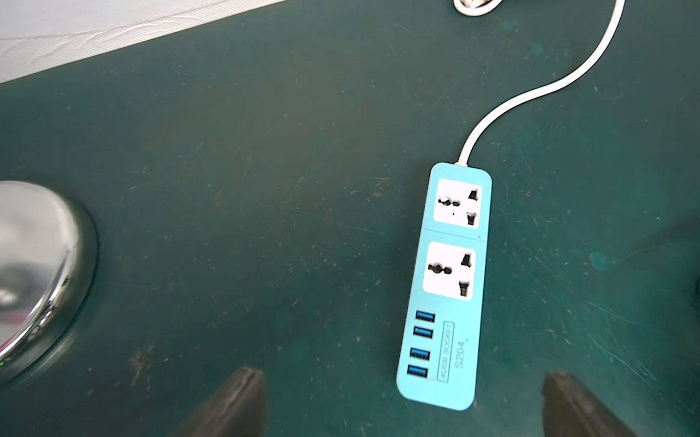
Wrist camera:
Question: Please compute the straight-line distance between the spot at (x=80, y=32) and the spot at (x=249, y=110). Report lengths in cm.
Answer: My estimate is 19.4 cm.

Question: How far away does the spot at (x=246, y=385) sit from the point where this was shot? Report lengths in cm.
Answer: The spot at (x=246, y=385) sits about 9.2 cm away.

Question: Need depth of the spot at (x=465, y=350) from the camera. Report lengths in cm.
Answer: That's 22.8 cm.

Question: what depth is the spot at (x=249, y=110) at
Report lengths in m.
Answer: 0.353 m.

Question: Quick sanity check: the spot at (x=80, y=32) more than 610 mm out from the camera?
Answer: Nope

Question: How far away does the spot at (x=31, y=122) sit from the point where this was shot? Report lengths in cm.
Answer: Looks like 37.5 cm.

